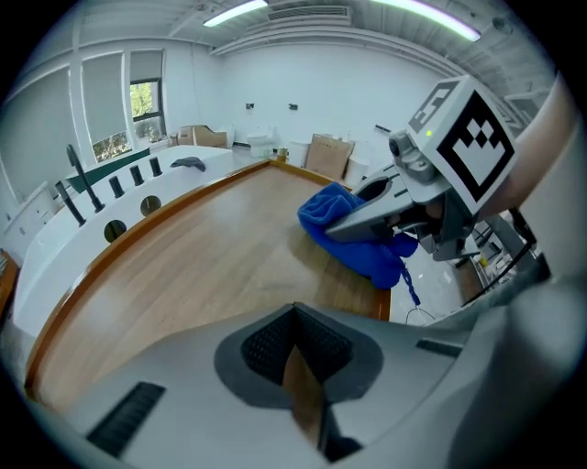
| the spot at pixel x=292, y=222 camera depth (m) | 0.2 |
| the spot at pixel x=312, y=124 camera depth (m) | 2.4 |
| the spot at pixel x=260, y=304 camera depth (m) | 0.1 |
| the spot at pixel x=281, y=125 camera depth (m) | 2.6 |
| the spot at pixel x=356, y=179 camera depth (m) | 2.1 |
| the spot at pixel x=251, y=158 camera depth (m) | 2.6 |
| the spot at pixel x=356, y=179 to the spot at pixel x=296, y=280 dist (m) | 2.4 |
